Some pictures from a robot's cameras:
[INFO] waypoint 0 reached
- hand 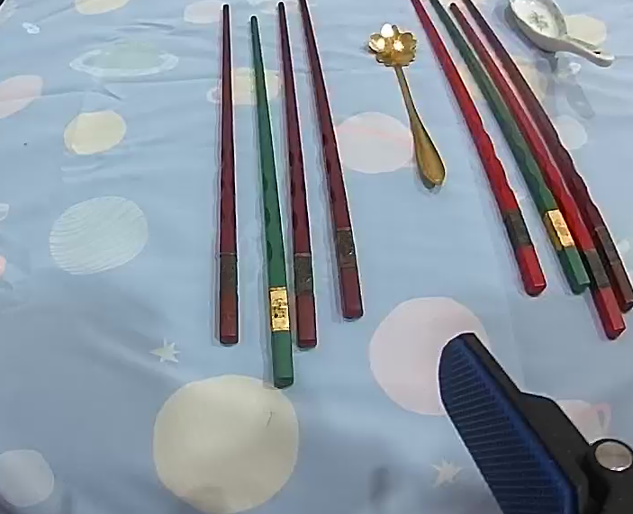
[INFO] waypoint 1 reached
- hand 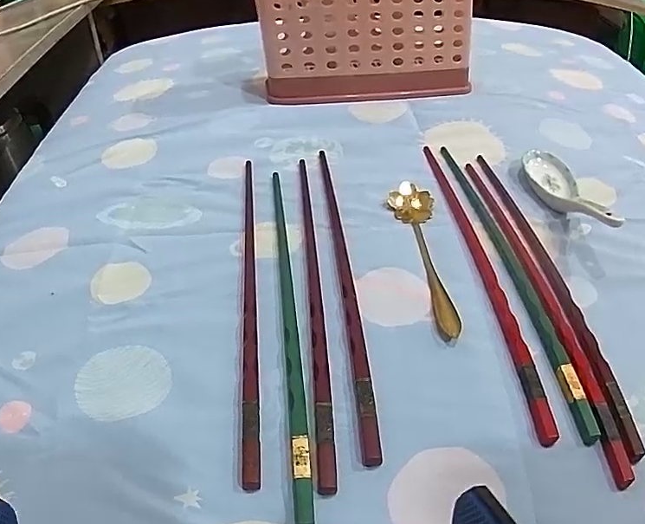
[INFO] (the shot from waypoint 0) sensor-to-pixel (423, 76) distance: 11.7 in.
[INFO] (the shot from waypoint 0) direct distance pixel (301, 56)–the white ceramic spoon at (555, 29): 6.8 in.
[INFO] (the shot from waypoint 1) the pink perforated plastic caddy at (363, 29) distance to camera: 16.2 in.
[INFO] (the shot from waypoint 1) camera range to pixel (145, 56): 23.3 in.
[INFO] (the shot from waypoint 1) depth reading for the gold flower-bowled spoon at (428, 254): 11.7 in.
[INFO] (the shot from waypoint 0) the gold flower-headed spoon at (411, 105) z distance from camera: 11.1 in.
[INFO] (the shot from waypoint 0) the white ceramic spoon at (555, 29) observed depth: 12.5 in.
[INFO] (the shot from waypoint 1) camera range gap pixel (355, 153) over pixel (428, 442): 6.7 in.
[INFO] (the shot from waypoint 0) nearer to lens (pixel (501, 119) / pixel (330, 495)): Pixel (330, 495).
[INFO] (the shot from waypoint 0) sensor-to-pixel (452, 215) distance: 9.6 in.
